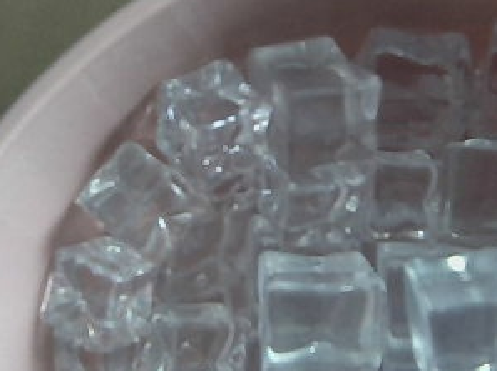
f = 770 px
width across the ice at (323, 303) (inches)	1.0
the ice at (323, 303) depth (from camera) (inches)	6.3
